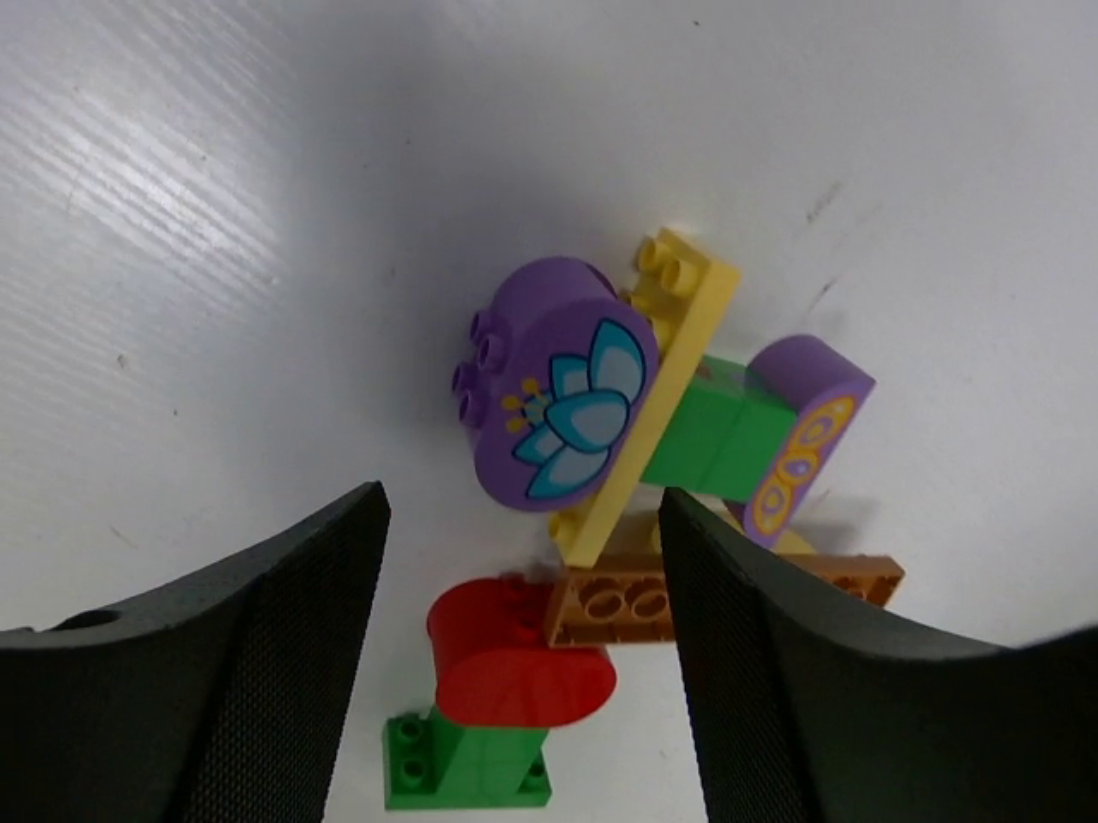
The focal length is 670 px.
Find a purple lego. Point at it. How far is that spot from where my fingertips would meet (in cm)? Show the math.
Where the fingertips would meet: pixel (519, 495), depth ≈ 14.9 cm
Purple lego: pixel (551, 393), depth ≈ 16.7 cm
Ahead = object depth - fingertip depth = 16.7 - 14.9 = 1.8 cm
Right of the fingertips ≈ 0.7 cm
Down from the fingertips ≈ -2.3 cm
Total distance = √(ahead² + right² + down²) = √(1.8² + 0.7² + (-2.3)²) = 3.0 cm
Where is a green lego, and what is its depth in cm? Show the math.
Pixel: (443, 763)
Edge pixels: (385, 760), (541, 757)
Size in the image = √((541 - 385)² + (760 - 757)²) = 156 px
Real size ≈ 5.8 cm
Distance from the camera = focal length · real size / size in the image = 670 · 5.8 / 156 = 24.9 cm
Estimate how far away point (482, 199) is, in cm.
17.1
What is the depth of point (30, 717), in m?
0.051
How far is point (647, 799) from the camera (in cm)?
34.3
